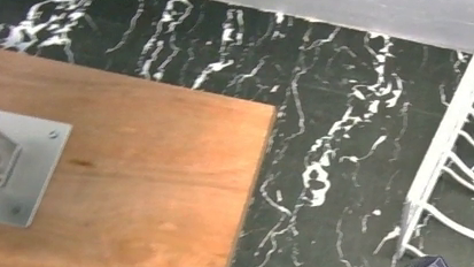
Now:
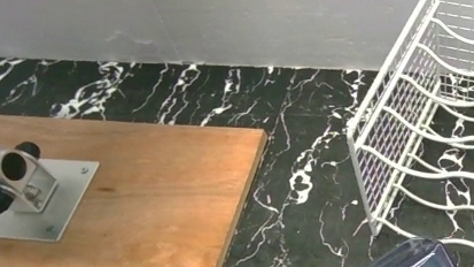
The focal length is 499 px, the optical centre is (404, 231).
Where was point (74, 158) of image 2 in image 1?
[37, 114]
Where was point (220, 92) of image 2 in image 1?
[218, 41]
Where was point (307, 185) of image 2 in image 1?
[323, 184]
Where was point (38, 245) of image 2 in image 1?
[3, 230]
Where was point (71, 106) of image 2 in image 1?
[24, 31]
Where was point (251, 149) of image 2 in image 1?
[260, 131]
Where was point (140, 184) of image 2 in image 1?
[125, 162]
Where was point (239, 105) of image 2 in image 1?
[241, 62]
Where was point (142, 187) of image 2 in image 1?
[129, 165]
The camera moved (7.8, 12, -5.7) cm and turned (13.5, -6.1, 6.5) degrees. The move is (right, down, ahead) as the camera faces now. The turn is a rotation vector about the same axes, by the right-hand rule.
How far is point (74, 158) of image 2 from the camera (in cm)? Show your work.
Match in image 1: (37, 114)
Lens distortion: too large to triangulate
Depth by eye ~ 54.5 cm
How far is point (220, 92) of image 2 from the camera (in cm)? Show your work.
Match in image 1: (218, 41)
Lens distortion: small
With the camera's turn undone = (218, 41) rotated by (-13.5, 6.1, -6.5) degrees = (272, 188)
Parallax in y = 188 - 92 = 96 px
Pixels from centre = 188 - 231 = -43 px
Depth = (focal length * move down - pixels from centre * move ahead) / parallax = (499 * 12 - (-43) * (-5.7)) / 96 = (5988 - 245.1) / 96 = 5742.9 / 96 = 59.8 cm
